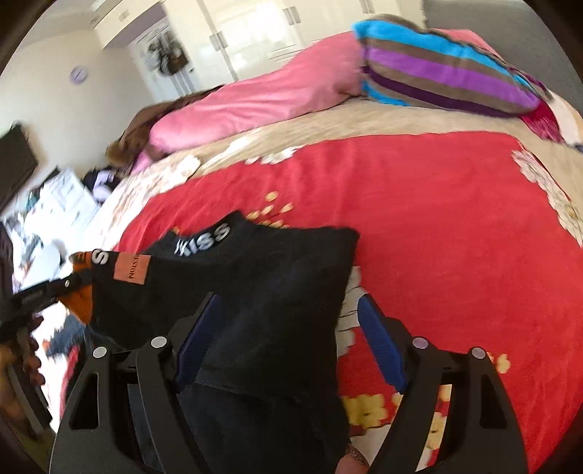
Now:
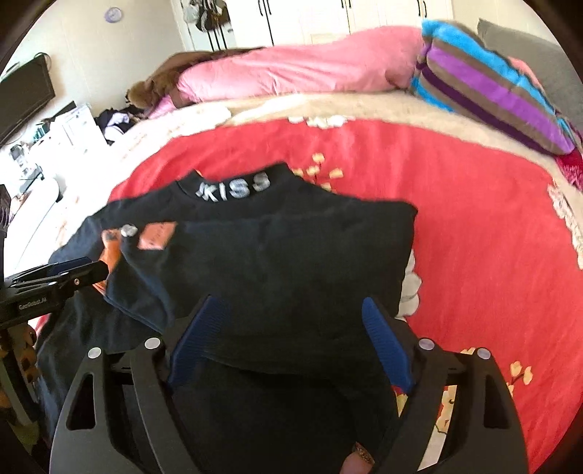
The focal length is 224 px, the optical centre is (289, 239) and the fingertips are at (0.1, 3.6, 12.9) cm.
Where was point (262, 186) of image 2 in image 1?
[223, 236]
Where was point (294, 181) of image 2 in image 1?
[248, 226]
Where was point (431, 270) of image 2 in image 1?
[376, 281]
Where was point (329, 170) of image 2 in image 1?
[281, 206]
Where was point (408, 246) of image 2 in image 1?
[349, 265]
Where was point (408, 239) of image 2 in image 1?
[349, 258]
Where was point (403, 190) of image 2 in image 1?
[348, 209]
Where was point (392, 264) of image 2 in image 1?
[334, 285]
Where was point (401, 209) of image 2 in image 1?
[341, 232]
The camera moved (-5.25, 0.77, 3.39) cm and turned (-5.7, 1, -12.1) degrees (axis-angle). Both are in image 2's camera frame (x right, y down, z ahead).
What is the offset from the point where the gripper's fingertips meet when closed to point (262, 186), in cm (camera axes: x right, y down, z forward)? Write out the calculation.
Same point in image 1: (223, 236)
Lens distortion: small
With the camera's turn undone = (223, 236) rotated by (5.7, -1, 12.1) degrees = (223, 199)
Parallax in x = 223 − 262 = -39 px
Pixels from centre = 223 − 289 = -66 px
Depth = (focal length × move right − pixels from centre × move ahead) / parallax = (224 × (-5.25) − (-66) × 3.39) / (-39) = (-1176 − (-223.74)) / (-39) = -952.26 / (-39) = 24.4 cm
Right of the camera = (x − centre x) × depth / focal length = (262 − 289) × 24.4 / 224 = -2.9 cm
Down from the camera = (y − centre y) × depth / focal length = (186 − 239) × 24.4 / 224 = -5.8 cm
From the fingertips = (right, down, depth) − fingertips = (-2.9, -5.8, 24.4) − (0.1, 3.6, 12.9) = (-3.0, -9.4, 11.5) cm
Would the fingertips close on that exact spot? no
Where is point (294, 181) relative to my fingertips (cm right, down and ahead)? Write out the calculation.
Same point in image 1: (248, 226)
Lens distortion: small
With the camera's turn undone = (248, 226) rotated by (5.7, -1, 12.1) degrees = (249, 195)
Parallax in x = 249 − 294 = -45 px
Pixels from centre = 249 − 289 = -40 px
Depth = (focal length × move right − pixels from centre × move ahead) / parallax = (224 × (-5.25) − (-40) × 3.39) / (-45) = (-1176 − (-135.6)) / (-45) = -1040.4 / (-45) = 23.1 cm
Right of the camera = (x − centre x) × depth / focal length = (294 − 289) × 23.1 / 224 = 0.5 cm
Down from the camera = (y − centre y) × depth / focal length = (181 − 239) × 23.1 / 224 = -6.0 cm
From the fingertips = (right, down, depth) − fingertips = (0.5, -6.0, 23.1) − (0.1, 3.6, 12.9) = (0.4, -9.6, 10.2) cm
Would the fingertips close on that exact spot? no
